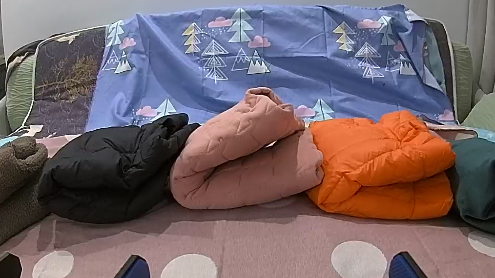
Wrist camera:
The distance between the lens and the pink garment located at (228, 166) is 41 cm.
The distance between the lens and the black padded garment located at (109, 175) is 35 cm.
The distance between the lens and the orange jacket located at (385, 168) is 37 cm.
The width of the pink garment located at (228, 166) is 14 cm.
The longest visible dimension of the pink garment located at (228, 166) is 21 cm.
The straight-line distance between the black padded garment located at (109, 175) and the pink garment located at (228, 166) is 16 cm.
